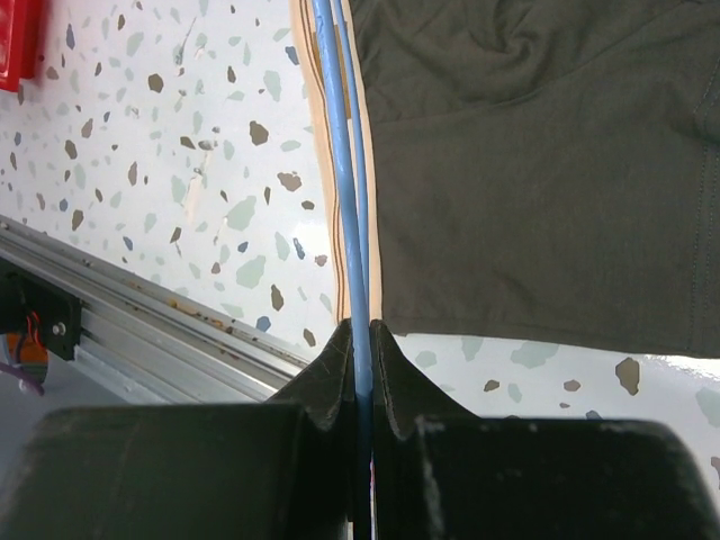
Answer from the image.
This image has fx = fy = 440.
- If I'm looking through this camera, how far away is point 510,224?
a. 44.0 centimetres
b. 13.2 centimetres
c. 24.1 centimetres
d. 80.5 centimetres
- c
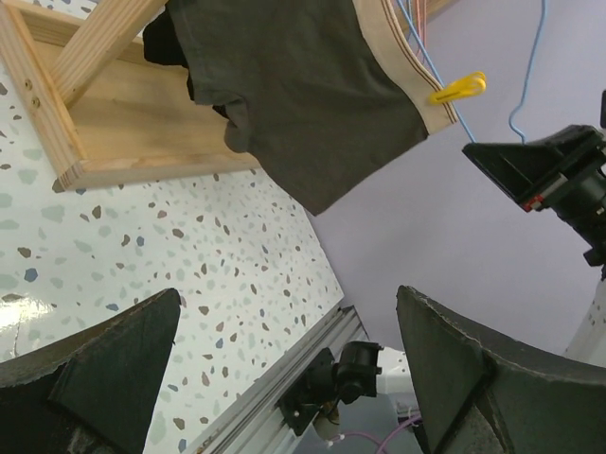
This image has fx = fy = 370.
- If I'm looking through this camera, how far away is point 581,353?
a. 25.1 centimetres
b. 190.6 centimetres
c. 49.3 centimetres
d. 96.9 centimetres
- c
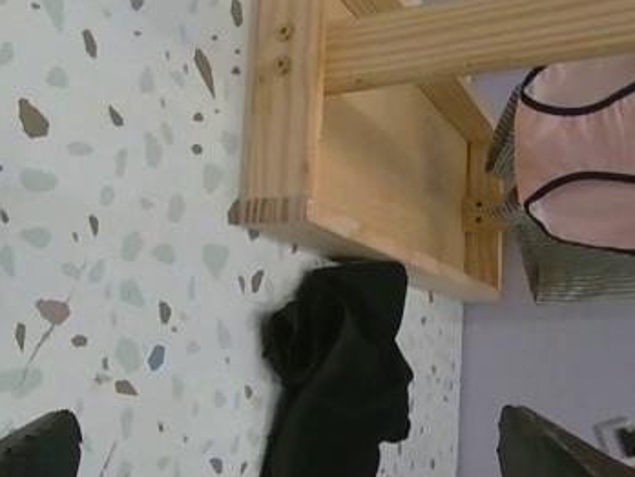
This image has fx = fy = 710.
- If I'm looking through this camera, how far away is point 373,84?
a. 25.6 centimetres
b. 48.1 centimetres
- b
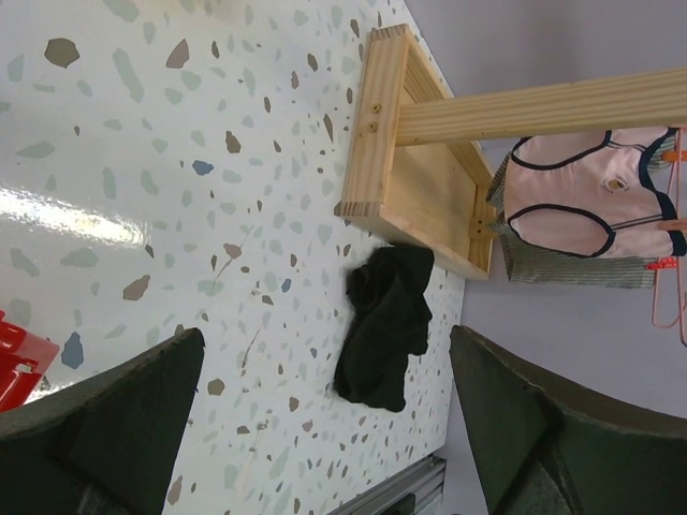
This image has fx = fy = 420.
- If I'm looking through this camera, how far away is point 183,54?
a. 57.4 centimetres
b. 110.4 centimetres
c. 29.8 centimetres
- c
